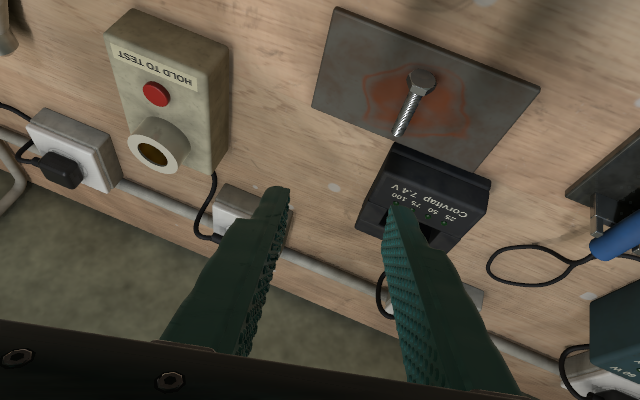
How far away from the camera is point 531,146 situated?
311 millimetres

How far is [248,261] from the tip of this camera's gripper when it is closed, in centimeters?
8.4

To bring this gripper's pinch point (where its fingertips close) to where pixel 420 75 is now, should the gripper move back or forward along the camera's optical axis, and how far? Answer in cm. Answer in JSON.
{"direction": "forward", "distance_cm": 7.5}

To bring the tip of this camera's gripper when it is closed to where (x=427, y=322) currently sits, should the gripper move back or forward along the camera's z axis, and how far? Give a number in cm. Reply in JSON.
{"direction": "back", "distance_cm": 9.1}

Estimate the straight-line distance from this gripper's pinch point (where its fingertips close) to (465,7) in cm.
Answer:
14.9

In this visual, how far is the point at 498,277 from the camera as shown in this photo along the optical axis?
0.453m

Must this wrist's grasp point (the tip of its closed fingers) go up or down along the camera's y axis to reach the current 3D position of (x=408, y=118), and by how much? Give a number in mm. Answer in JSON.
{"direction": "up", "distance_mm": 67}

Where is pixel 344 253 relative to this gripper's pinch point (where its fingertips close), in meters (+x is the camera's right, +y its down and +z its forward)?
(0.022, 0.056, 0.322)

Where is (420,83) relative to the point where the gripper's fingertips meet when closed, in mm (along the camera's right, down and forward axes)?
(56, -84, 71)

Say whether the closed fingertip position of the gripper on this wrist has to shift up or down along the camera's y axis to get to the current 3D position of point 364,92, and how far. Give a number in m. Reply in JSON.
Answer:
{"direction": "up", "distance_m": 0.088}

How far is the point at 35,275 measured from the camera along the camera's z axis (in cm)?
64.0

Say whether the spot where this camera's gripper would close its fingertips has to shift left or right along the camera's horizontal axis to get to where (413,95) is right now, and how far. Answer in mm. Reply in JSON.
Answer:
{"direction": "right", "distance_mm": 54}

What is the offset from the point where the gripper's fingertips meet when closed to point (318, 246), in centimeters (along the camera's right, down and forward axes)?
(-1.0, 4.8, 33.1)

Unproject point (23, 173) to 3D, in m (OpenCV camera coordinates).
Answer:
(-0.460, -0.041, 0.676)

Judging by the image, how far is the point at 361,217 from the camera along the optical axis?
391 millimetres

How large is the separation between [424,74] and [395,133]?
0.179 ft

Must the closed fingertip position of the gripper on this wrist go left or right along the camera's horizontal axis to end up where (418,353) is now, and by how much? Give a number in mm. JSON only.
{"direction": "right", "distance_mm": 19}

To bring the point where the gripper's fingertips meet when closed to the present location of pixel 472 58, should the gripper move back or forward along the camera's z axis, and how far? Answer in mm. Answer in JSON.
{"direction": "forward", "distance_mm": 67}
